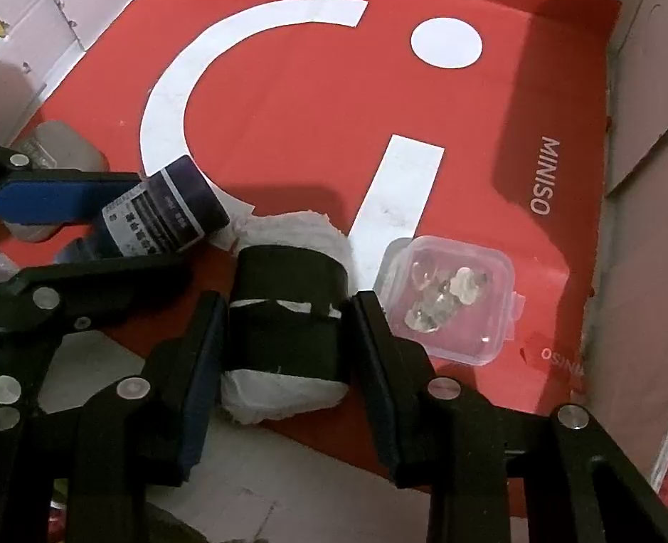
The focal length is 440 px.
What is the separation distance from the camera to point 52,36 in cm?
17.3

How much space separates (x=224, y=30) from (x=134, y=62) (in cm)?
4.9

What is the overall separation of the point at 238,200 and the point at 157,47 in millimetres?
104

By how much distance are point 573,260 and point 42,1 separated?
10.53 inches

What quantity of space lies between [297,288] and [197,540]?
0.267ft

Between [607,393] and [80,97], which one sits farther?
[80,97]

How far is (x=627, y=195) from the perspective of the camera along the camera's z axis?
12.5cm

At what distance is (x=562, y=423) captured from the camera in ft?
0.236

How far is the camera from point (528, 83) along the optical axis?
155mm

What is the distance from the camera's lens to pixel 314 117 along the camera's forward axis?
16.1 centimetres

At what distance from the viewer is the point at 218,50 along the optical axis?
17.7 centimetres

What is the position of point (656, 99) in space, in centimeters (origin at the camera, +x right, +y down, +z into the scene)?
(11.0, -5.0, 10.7)

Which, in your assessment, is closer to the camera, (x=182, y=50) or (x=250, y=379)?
(x=250, y=379)

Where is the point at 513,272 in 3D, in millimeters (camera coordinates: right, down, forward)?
(53, 2, 121)

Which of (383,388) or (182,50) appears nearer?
(383,388)

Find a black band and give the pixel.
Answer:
(287,309)

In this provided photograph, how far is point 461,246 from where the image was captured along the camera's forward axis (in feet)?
0.409

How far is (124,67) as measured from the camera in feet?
0.593
